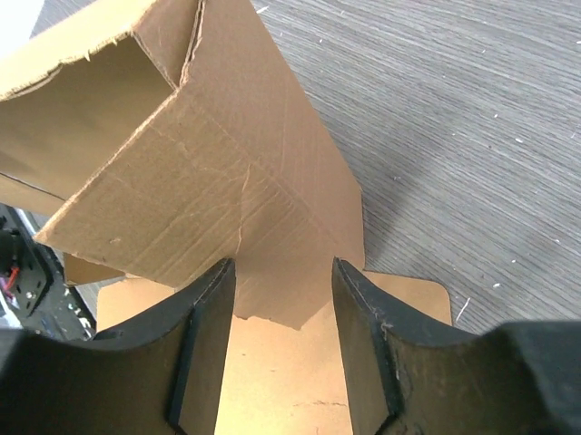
(1) In this image, is the cardboard at x=283, y=387 less than 10 cm from the tips of the fingers? Reply YES or NO.
Solution: NO
